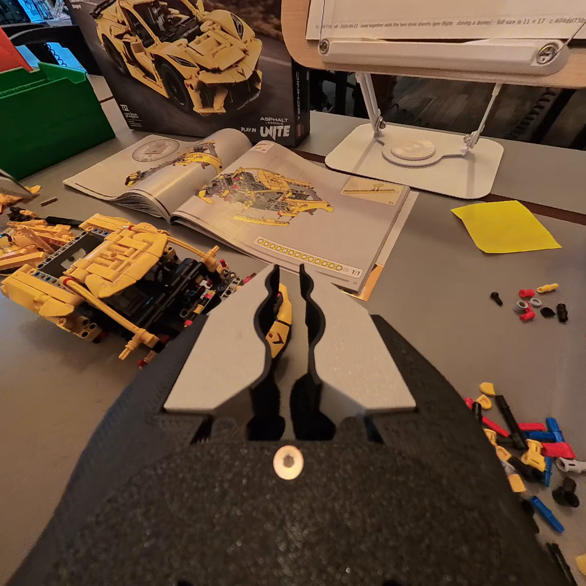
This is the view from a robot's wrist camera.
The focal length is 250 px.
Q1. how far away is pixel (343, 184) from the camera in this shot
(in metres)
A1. The depth is 0.342 metres.

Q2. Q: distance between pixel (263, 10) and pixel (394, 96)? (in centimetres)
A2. Roughly 255.2 centimetres.

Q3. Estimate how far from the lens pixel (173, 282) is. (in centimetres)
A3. Roughly 20.6 centimetres from the viewpoint.

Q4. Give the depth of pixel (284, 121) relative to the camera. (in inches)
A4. Close to 15.4 inches.

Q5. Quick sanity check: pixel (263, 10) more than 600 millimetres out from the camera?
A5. No.

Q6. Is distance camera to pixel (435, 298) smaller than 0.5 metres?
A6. Yes.

